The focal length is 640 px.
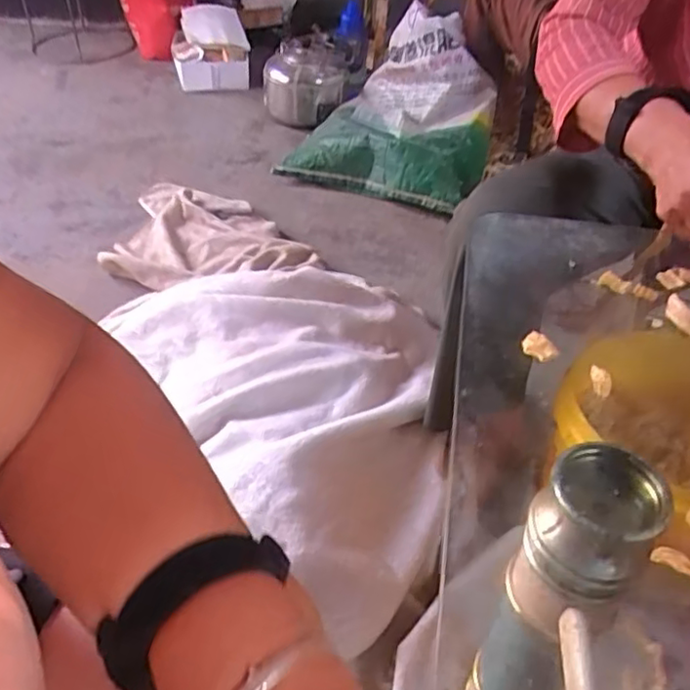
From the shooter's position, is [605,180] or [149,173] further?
[149,173]

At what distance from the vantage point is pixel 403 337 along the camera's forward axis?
994mm

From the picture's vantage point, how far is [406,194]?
1427 millimetres

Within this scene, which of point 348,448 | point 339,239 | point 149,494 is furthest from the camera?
point 339,239

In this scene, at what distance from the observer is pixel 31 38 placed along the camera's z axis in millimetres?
1974

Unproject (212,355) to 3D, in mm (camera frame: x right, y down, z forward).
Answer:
(-179, 14, 868)

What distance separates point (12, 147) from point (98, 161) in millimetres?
192

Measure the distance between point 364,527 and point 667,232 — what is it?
0.440 metres

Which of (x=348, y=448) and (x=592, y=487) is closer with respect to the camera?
(x=592, y=487)

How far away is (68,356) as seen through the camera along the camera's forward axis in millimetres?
310

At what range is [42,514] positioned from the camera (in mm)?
273

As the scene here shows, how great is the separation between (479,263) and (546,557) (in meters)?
0.268

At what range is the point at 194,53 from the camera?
5.865ft

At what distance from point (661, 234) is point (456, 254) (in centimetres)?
19.9

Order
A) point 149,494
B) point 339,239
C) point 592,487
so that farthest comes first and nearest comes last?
point 339,239, point 592,487, point 149,494

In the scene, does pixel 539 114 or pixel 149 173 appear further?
pixel 539 114

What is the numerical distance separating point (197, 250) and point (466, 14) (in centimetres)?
79.9

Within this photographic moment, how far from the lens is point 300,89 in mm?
1618

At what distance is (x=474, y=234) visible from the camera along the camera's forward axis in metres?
0.605

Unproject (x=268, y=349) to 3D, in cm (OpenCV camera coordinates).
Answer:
(-10.4, 0.7, 87.6)

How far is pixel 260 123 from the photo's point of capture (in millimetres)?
1642

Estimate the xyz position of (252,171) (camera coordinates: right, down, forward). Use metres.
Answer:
(-0.220, -0.411, 1.515)

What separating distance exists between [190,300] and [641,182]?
61.5 cm
